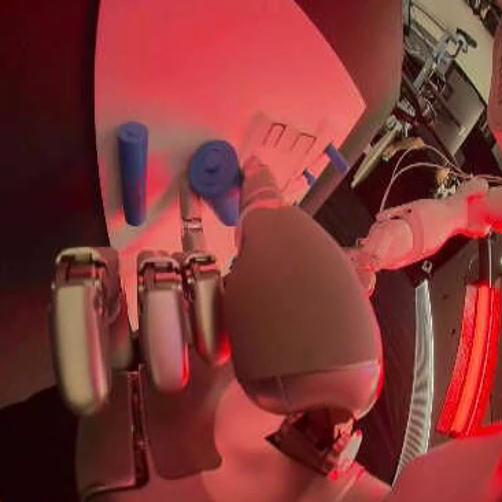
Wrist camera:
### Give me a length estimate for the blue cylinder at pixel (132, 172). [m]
0.048 metres

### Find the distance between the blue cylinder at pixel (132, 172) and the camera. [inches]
3.1 inches

